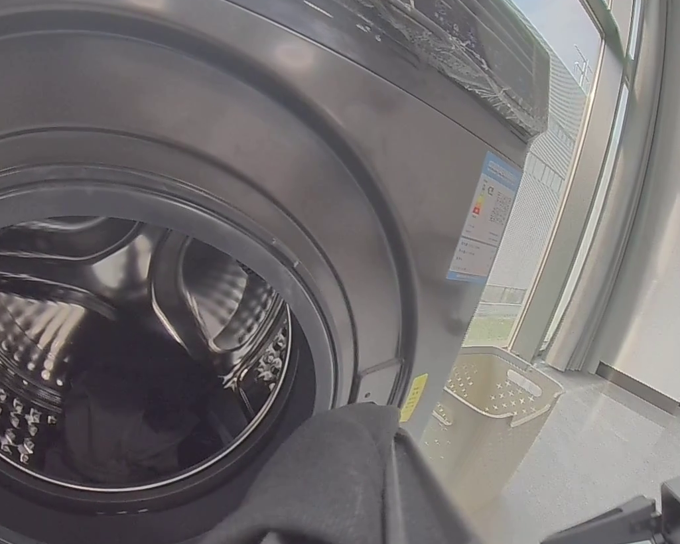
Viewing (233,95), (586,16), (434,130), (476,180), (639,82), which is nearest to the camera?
(233,95)

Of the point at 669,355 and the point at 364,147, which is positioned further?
the point at 669,355

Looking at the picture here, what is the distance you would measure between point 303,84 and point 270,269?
0.10 metres

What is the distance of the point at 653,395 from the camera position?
5.304ft

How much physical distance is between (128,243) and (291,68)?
34.6cm

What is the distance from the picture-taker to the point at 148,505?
0.922 feet

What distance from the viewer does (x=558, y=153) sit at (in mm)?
1516

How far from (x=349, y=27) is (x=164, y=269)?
1.269ft

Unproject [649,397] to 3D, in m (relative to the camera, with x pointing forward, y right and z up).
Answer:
(1.636, 1.931, -0.840)

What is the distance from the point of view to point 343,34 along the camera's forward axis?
0.16 meters

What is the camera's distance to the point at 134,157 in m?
0.14

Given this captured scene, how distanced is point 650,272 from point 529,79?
2.22 metres

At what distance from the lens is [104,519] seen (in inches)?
9.83

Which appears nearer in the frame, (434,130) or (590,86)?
(434,130)

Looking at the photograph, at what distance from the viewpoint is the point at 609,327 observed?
1824 millimetres

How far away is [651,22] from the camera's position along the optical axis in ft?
4.38

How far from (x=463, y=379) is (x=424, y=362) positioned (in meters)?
0.68

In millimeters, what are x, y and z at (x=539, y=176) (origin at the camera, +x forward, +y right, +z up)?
(1476, 971, 458)

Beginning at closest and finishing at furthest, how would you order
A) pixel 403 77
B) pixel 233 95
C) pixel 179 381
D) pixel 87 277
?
pixel 233 95 < pixel 403 77 < pixel 87 277 < pixel 179 381

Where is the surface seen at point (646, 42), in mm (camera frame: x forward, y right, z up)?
(1393, 1930, 1430)

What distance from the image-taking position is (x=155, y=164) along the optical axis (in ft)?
0.50

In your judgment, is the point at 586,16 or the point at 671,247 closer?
the point at 586,16

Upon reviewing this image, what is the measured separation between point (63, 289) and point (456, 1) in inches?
20.28
